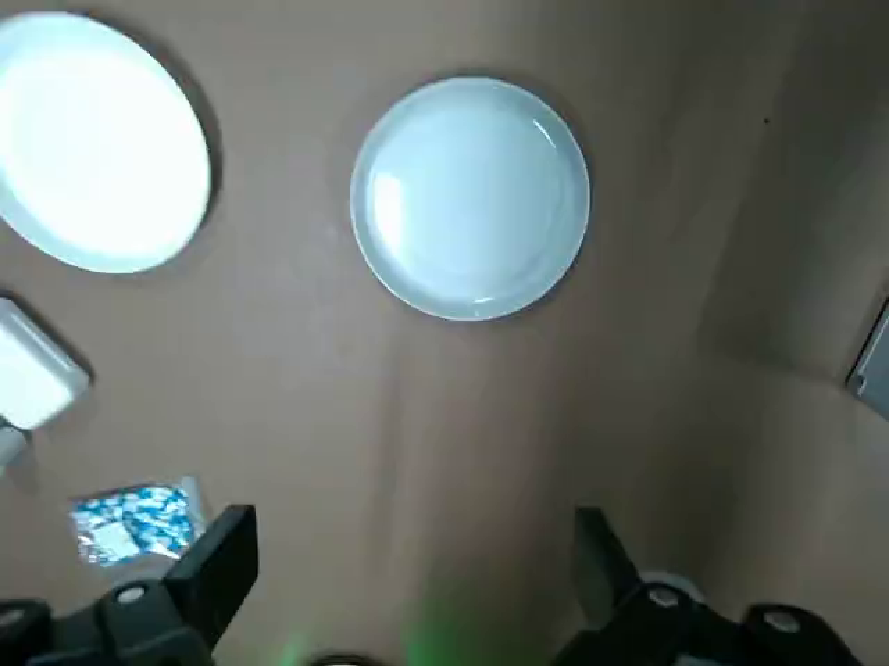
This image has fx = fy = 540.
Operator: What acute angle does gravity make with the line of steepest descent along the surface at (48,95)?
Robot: about 88°
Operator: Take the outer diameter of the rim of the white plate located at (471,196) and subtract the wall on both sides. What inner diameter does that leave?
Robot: about 174 mm
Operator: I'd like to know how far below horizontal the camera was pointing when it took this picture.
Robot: about 68°
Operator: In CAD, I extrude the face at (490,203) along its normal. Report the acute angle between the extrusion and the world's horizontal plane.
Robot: about 90°
